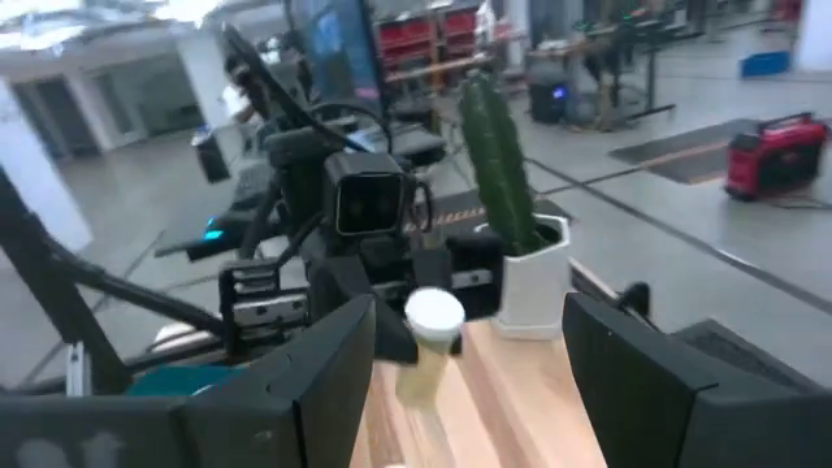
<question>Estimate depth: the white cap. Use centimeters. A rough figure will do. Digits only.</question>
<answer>19</answer>
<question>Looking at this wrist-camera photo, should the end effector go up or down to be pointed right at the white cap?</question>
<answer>down</answer>
